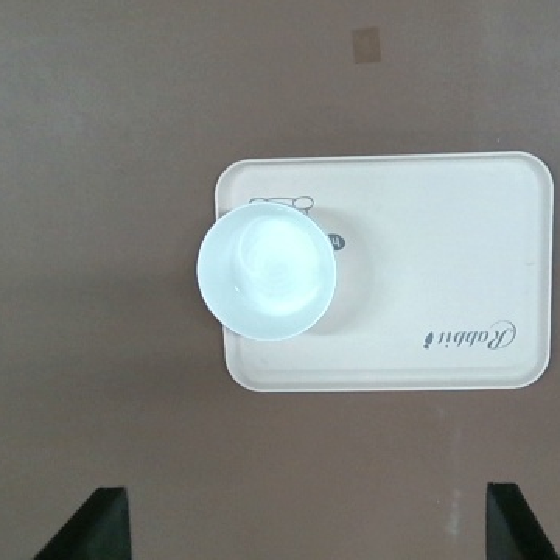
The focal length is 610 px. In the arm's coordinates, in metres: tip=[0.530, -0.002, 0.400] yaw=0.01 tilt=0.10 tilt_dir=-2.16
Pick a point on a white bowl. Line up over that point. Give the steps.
White bowl: pixel (268, 273)
Going straight down, the gripper lands at: (362, 260)
Error right in the picture ≈ -0.085 m
Error up in the picture ≈ -0.008 m
Picture right, in the arm's axes = (cos(yaw), sin(yaw)) = (cos(0.01), sin(0.01)) = (1.000, 0.010)
Picture up, in the arm's axes = (-sin(yaw), cos(yaw)) = (-0.010, 1.000)
Move = error right × picture right + error up × picture up = -0.085 × (1.000, 0.010) + (-0.008) × (-0.010, 1.000) = (-0.085, -0.009) m
New position = tip + move = (0.530, -0.002) + (-0.085, -0.009) = (0.445, -0.011) m
Distance to move = √((-0.085)² + (-0.009)²) = 0.085 m
Lined up before the move (within 0.02 m)? 0.085 ≥ 0.02, so no
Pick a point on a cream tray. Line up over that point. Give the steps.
Cream tray: pixel (469, 263)
Going straight down, the gripper lands at: (362, 260)
Error right in the picture ≈ 0.099 m
Error up in the picture ≈ -0.004 m
Picture right, in the arm's axes = (cos(yaw), sin(yaw)) = (cos(0.01), sin(0.01)) = (1.000, 0.010)
Picture up, in the arm's axes = (-sin(yaw), cos(yaw)) = (-0.010, 1.000)
Move = error right × picture right + error up × picture up = 0.099 × (1.000, 0.010) + (-0.004) × (-0.010, 1.000) = (0.099, -0.003) m
New position = tip + move = (0.530, -0.002) + (0.099, -0.003) = (0.629, -0.005) m
Distance to move = √(0.099² + (-0.003)²) = 0.099 m
Lined up before the move (within 0.02 m)? 0.099 ≥ 0.02, so no
